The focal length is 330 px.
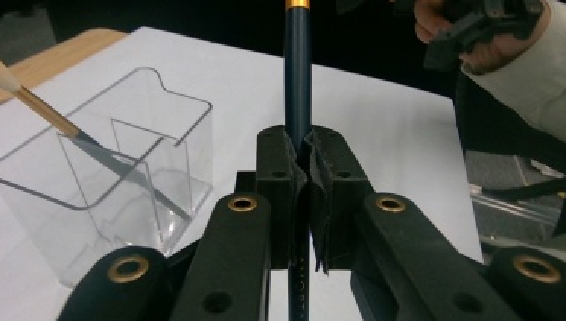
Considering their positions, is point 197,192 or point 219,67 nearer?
point 197,192

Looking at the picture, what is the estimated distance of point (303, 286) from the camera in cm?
10.1

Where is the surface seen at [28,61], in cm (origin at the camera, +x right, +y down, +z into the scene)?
(-36.2, -14.1, 45.9)

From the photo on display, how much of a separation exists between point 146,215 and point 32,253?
0.111 meters

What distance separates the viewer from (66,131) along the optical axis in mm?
183

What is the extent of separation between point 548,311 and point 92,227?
0.549 ft

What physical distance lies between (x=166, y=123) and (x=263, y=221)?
0.220 metres

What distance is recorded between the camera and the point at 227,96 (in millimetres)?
424

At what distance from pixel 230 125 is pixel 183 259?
315mm

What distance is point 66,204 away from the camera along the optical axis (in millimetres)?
147

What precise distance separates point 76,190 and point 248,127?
205 mm

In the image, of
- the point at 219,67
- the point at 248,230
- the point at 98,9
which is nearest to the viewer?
the point at 248,230

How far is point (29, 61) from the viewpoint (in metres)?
0.460

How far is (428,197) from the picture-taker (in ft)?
1.074

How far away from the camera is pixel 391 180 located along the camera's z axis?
340mm

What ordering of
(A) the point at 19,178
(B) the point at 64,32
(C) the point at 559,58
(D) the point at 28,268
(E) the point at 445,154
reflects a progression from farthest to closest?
(B) the point at 64,32, (E) the point at 445,154, (C) the point at 559,58, (D) the point at 28,268, (A) the point at 19,178

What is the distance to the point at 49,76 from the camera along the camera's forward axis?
1.433 feet

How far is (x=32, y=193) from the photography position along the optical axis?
148mm

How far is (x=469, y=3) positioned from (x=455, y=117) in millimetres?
223

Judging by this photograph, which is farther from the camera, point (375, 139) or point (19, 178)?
point (375, 139)

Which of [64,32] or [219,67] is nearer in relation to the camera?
[219,67]

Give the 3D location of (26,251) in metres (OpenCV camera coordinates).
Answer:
(-0.186, 0.066, 0.231)

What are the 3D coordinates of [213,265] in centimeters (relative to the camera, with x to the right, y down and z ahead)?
(-1.2, 1.8, 5.7)
